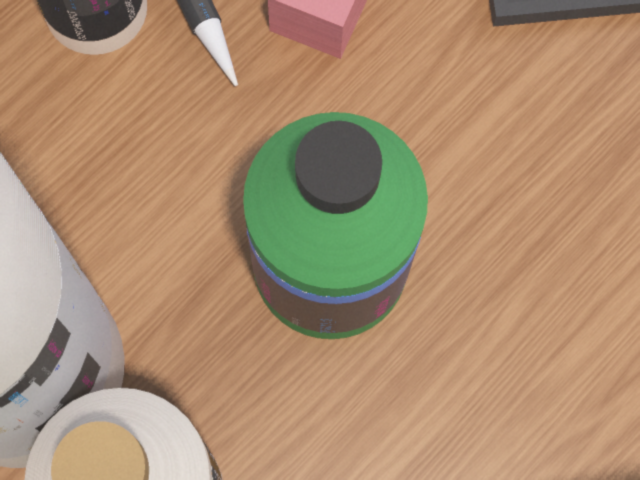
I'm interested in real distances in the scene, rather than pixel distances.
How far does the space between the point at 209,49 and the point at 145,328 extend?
13.2cm

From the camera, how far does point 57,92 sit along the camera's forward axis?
608 millimetres

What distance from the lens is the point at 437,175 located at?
599mm

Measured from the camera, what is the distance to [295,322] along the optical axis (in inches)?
22.07

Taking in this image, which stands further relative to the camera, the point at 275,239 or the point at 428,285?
the point at 428,285

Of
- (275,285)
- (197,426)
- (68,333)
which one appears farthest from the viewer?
(197,426)

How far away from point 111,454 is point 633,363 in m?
0.26

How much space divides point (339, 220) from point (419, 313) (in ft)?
0.43

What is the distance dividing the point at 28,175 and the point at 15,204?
0.796 ft

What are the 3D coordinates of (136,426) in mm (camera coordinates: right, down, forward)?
(-62, 63, 446)

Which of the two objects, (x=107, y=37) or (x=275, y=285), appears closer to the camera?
(x=275, y=285)

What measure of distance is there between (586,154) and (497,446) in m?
0.14

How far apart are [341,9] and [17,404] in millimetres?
239

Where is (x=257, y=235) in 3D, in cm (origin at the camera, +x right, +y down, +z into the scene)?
(-2.3, -0.2, 48.5)

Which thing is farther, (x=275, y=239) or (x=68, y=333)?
(x=275, y=239)

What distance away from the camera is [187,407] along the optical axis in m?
0.57

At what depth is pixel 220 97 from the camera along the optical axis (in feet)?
1.99

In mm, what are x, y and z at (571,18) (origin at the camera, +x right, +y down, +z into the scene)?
(119, -105, 619)

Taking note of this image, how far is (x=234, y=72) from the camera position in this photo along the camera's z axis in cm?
60.3

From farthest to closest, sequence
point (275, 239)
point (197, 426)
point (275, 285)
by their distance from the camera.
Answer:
1. point (197, 426)
2. point (275, 285)
3. point (275, 239)

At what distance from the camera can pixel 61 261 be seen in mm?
430

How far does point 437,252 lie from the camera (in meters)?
0.59

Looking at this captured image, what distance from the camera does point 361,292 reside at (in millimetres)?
496
